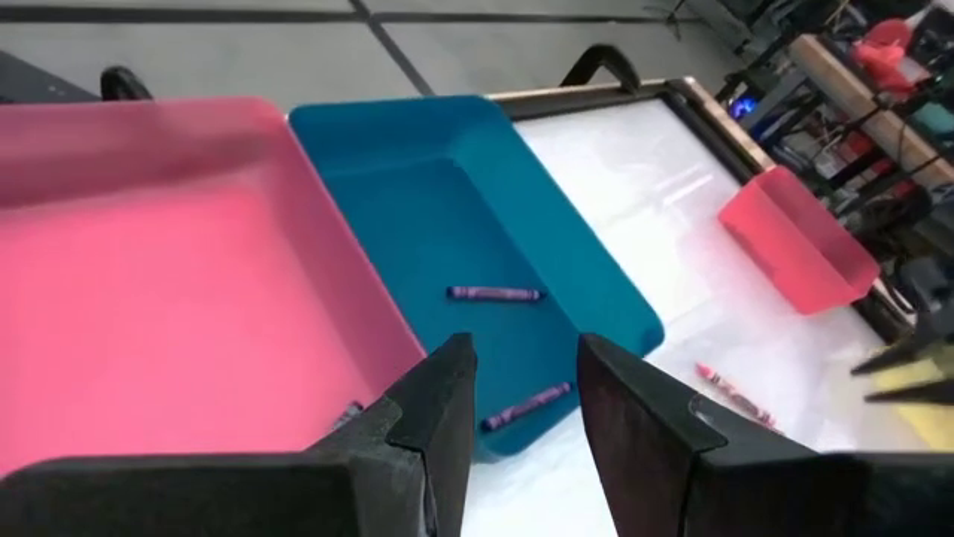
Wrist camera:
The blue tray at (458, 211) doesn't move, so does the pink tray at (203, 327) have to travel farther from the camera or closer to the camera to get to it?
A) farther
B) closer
A)
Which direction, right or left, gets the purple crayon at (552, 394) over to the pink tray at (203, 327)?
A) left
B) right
A)
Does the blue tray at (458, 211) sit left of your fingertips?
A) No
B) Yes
B)
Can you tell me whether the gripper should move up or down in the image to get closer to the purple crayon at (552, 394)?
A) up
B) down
B)
